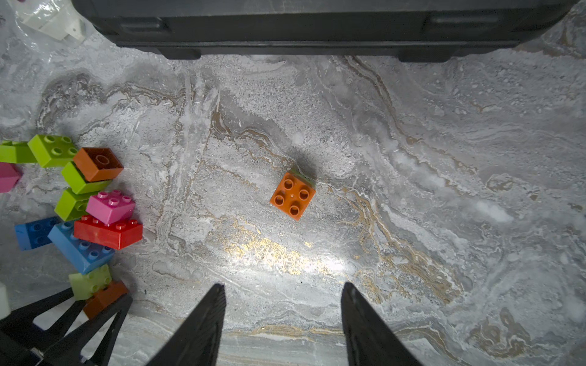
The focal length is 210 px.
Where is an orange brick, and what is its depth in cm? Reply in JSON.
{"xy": [294, 193], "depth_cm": 18.5}
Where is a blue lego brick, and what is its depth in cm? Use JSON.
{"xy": [86, 254], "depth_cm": 24.1}
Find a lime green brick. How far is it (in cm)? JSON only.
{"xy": [53, 150], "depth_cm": 23.6}
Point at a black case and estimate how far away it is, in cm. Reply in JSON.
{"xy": [424, 31], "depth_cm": 14.2}
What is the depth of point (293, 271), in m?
0.234
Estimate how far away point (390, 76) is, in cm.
19.9
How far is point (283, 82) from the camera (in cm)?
21.6
